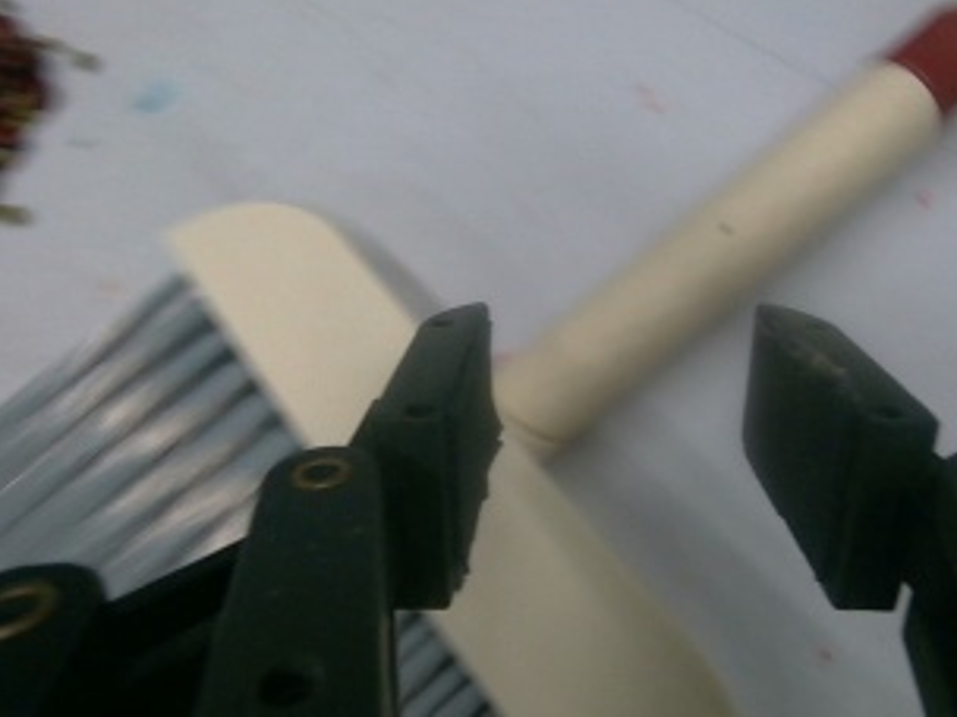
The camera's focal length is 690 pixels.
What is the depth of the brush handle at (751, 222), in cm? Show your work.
True size ≈ 2.1 cm
Edges: (724, 189), (782, 260)
Apparent size = √((782 - 724)² + (260 - 189)²) = 92 px
Depth = focal length · true size / apparent size = 690 · 2.1 / 92 = 15.8 cm
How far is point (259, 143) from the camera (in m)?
0.185
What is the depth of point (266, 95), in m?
0.192
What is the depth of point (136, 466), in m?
0.151
